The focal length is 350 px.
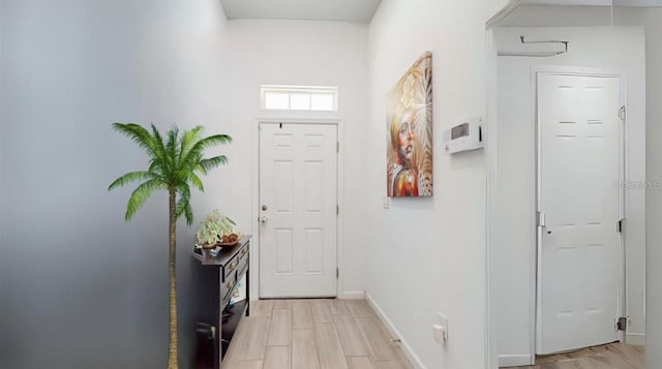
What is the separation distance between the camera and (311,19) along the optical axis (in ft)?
13.3

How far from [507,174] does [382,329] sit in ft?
7.46

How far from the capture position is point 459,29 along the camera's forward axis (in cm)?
183

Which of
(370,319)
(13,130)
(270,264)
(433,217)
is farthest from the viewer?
(270,264)

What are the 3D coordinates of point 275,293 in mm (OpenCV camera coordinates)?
(-642, 1259, 4113)

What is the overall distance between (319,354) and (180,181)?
1944 mm

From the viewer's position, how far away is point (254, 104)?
4082mm

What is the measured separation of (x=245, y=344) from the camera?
2875 mm

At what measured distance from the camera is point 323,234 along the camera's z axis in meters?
4.17

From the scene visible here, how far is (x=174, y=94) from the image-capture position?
7.33 feet

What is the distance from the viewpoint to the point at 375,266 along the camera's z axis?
3723 millimetres

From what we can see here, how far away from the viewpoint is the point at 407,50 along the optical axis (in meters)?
2.73

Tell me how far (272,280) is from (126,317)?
2702 mm

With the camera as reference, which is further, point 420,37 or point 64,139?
point 420,37

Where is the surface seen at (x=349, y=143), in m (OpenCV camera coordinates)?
(0.21, -0.49, 4.19)

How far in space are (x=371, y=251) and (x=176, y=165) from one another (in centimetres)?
289

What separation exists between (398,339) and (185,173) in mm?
2297

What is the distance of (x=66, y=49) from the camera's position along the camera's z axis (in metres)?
1.09

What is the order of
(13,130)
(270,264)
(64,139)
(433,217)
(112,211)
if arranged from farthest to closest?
(270,264), (433,217), (112,211), (64,139), (13,130)

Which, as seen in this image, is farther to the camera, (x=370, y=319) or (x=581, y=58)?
(x=370, y=319)

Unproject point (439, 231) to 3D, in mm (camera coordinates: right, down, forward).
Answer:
(646, 278, 2119)

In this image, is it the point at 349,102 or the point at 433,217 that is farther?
the point at 349,102

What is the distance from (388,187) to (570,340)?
2.02 m
